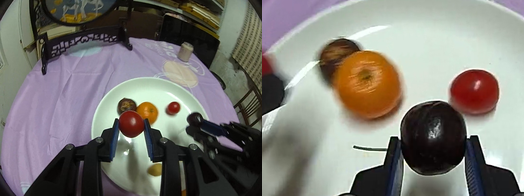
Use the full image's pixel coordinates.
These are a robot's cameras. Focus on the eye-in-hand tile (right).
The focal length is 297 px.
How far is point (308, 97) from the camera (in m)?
0.217
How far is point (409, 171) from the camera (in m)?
0.182
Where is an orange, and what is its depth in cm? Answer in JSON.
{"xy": [369, 84], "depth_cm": 18.3}
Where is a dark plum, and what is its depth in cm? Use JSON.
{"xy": [433, 144], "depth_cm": 11.0}
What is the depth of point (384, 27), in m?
0.245
